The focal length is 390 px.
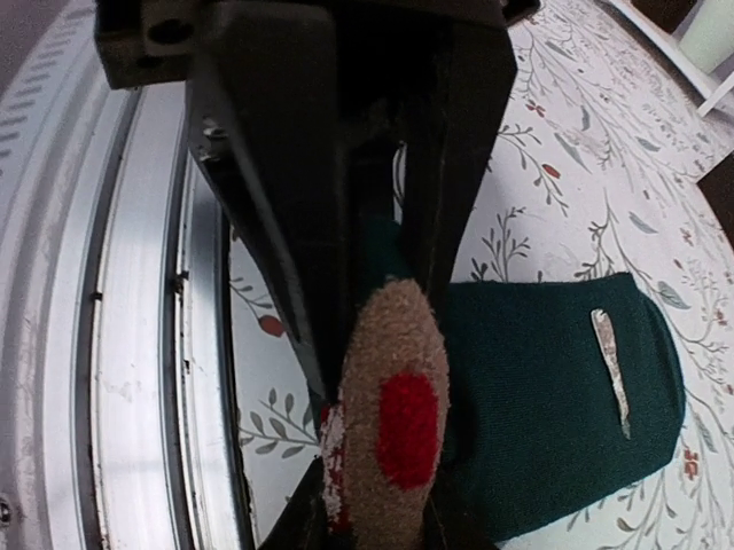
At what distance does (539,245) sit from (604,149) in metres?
0.12

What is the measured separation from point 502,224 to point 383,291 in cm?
10.1

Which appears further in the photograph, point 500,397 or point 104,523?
point 500,397

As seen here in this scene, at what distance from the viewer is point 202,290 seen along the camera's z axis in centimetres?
11.5

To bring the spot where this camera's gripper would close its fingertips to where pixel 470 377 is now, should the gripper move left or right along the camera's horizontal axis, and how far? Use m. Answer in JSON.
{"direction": "right", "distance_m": 0.030}

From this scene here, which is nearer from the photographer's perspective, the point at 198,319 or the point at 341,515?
the point at 341,515

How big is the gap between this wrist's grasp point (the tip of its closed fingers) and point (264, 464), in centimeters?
3.0

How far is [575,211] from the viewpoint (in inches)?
6.78

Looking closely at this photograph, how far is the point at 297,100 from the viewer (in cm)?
5.3

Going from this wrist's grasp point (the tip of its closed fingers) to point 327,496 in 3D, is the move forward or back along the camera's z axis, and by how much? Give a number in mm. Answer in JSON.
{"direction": "back", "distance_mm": 28}

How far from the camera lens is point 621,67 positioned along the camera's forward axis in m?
0.31

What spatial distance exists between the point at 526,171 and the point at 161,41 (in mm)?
167

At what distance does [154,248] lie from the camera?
0.382ft

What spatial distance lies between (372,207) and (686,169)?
1.009ft

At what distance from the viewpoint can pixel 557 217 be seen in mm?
167

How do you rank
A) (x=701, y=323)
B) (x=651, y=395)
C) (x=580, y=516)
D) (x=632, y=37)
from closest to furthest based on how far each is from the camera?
(x=580, y=516) < (x=651, y=395) < (x=701, y=323) < (x=632, y=37)

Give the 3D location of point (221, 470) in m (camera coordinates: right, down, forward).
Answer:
(-0.040, 0.054, 0.093)

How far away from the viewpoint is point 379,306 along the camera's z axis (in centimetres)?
7.1

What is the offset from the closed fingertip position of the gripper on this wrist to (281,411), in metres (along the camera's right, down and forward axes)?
(-0.026, -0.013, 0.011)

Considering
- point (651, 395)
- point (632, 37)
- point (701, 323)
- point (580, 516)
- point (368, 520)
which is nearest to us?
point (368, 520)

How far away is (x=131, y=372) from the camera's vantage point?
0.320ft

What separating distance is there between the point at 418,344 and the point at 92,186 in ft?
0.43

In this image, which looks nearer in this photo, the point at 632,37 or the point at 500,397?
the point at 500,397

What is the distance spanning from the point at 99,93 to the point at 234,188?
0.12 metres

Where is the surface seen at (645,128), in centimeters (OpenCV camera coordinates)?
(22.6, -11.7, 25.0)

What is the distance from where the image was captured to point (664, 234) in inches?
7.46

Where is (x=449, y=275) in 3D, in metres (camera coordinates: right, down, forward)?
(0.018, 0.001, 0.085)
